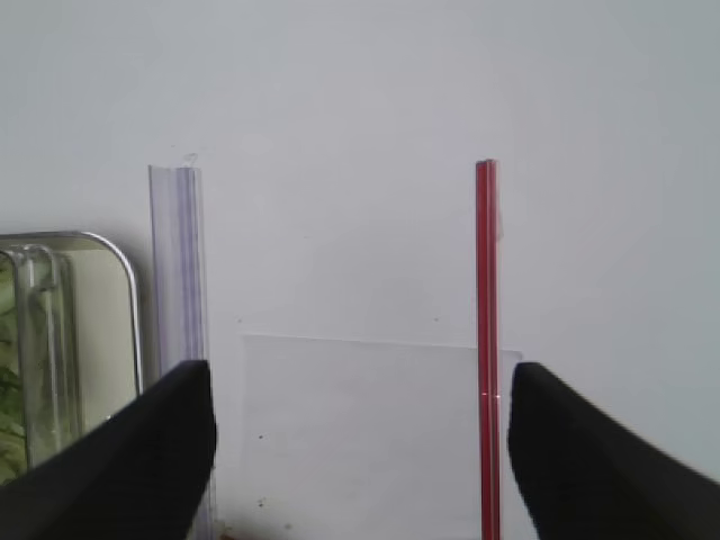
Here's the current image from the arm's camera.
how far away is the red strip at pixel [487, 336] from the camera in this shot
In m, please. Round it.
0.31 m
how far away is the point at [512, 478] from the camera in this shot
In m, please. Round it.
0.31 m
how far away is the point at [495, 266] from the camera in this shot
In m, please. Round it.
0.30 m
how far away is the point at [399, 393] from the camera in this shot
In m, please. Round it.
0.31 m
